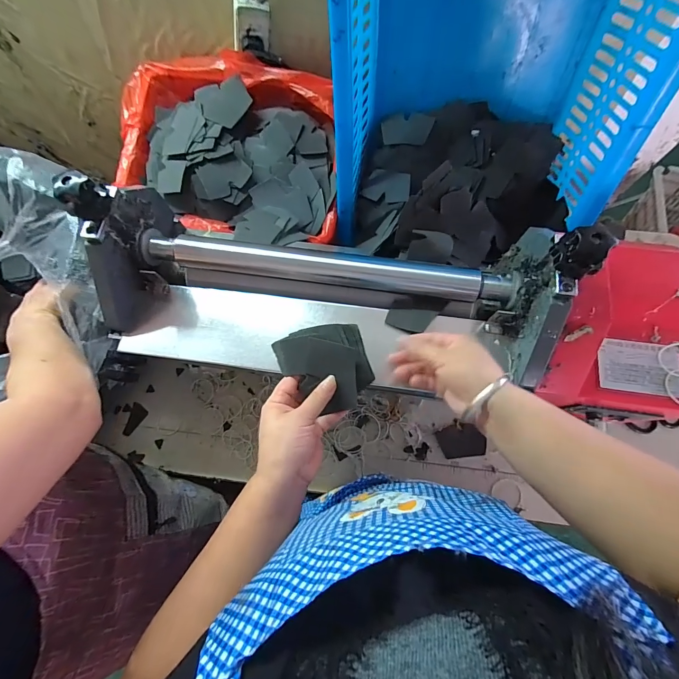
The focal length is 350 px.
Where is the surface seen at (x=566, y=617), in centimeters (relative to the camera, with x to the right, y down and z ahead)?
(9.9, 12.1, 15.1)

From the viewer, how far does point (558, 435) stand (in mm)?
293

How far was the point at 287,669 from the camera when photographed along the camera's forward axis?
167 mm

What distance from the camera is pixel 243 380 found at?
61.5 cm

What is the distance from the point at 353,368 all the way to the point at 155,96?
2.065 ft

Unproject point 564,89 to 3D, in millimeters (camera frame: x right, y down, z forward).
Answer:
(342, -379, 527)

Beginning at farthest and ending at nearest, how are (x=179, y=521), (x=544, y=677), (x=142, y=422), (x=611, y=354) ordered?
(x=142, y=422) > (x=179, y=521) > (x=611, y=354) > (x=544, y=677)

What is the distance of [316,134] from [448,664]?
674mm

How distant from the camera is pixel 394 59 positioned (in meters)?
0.53

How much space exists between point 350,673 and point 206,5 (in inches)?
31.63

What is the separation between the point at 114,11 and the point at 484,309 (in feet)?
2.41

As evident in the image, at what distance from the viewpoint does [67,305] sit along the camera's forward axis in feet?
1.43

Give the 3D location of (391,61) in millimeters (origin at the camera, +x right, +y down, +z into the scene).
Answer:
(80, -428, 533)

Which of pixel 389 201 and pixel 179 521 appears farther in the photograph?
pixel 389 201

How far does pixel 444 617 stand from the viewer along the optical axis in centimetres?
17.5

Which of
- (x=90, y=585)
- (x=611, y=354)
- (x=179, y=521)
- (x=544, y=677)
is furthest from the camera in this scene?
(x=179, y=521)

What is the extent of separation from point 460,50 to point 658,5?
22.8 centimetres

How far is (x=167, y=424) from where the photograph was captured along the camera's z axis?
0.59 metres

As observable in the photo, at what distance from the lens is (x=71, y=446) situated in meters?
0.30

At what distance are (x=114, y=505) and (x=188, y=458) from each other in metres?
0.18

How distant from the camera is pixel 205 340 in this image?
43.8 centimetres

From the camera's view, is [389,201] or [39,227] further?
[389,201]
